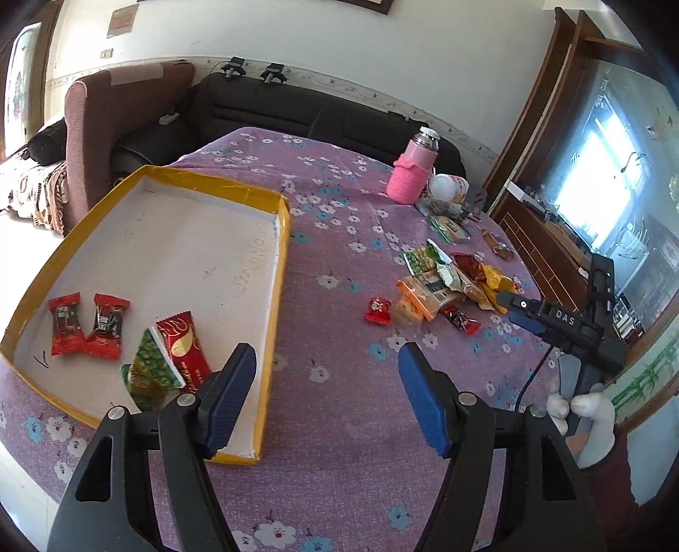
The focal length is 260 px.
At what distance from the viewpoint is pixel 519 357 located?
0.319 meters

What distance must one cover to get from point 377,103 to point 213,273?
1.693 metres

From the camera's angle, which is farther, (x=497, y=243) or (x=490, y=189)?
(x=490, y=189)

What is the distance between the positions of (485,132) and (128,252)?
214.7 cm

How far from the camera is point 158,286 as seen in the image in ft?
0.709

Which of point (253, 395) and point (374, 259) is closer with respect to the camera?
point (253, 395)

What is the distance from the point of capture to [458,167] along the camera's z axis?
1.455 m

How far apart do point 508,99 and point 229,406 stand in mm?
2261

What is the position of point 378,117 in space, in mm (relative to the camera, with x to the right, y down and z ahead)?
(316, -986, 1367)

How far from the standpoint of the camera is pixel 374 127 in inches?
53.74

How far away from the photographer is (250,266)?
280mm

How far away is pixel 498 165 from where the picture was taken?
4.499ft

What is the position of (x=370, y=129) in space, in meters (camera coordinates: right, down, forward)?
(0.261, -0.887, 1.366)

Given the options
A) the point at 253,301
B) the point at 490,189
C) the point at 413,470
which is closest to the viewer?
the point at 413,470

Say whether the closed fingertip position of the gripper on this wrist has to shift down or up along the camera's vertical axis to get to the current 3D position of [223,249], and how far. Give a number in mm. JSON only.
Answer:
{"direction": "up", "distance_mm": 69}

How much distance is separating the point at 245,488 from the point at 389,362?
0.181 metres

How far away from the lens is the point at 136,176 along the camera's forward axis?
10.26 inches

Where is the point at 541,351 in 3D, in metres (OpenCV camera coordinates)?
(0.393, 0.134, 0.346)

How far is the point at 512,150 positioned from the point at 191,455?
197.5 cm

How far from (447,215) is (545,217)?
106.2cm

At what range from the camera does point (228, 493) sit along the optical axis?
0.124 metres

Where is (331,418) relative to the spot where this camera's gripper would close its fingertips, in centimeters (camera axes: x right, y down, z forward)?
(0.4, 7.9, 6.2)

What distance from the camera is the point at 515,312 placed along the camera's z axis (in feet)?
0.707

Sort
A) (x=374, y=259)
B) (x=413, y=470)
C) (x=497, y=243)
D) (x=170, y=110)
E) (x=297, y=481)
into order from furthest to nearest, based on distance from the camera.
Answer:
(x=170, y=110), (x=497, y=243), (x=374, y=259), (x=413, y=470), (x=297, y=481)

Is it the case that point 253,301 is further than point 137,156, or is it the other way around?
point 137,156

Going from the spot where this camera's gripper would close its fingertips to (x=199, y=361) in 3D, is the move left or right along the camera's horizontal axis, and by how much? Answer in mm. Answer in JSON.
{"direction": "left", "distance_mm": 97}

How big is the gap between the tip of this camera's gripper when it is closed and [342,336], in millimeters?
132
